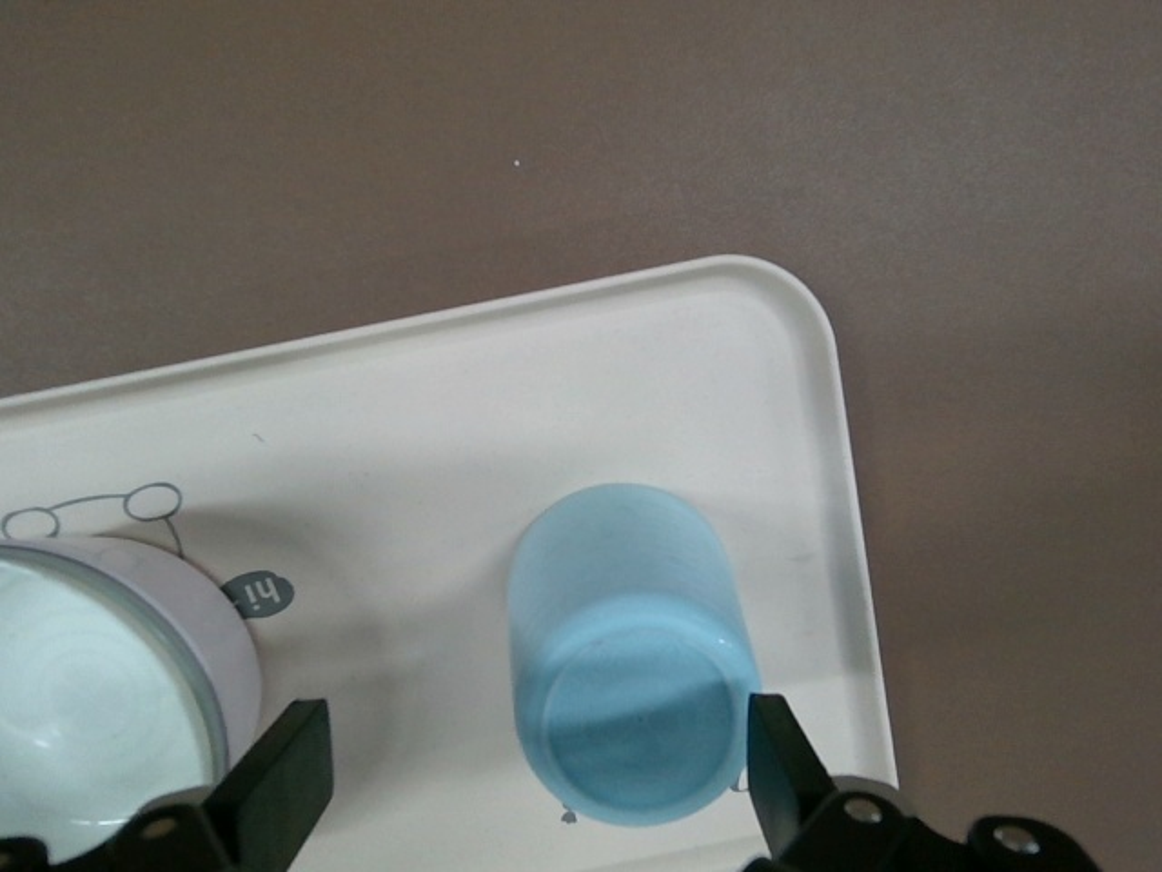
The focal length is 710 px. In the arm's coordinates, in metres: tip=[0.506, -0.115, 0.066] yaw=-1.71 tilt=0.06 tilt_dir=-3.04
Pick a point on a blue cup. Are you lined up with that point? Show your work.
Blue cup: at (629, 682)
Where the gripper would land: (542, 710)
Error right in the image: about 0.020 m
Error up in the image: about 0.012 m
Image right, in the arm's axes = (cos(yaw), sin(yaw)) = (cos(-1.71), sin(-1.71)) = (-0.139, -0.990)
Image up, in the arm's axes = (-sin(yaw), cos(yaw)) = (0.990, -0.139)
Move = error right * image right + error up * image up = 0.020 * (-0.139, -0.990) + 0.012 * (0.990, -0.139) = (0.009, -0.021) m
Goal = tip + move = (0.506, -0.115) + (0.009, -0.021) = (0.515, -0.136) m
Length of the move = sqrt(0.009^2 + (-0.021)^2) = 0.023 m
Lined up (within 0.02 m)? 0.023 >= 0.02, so no
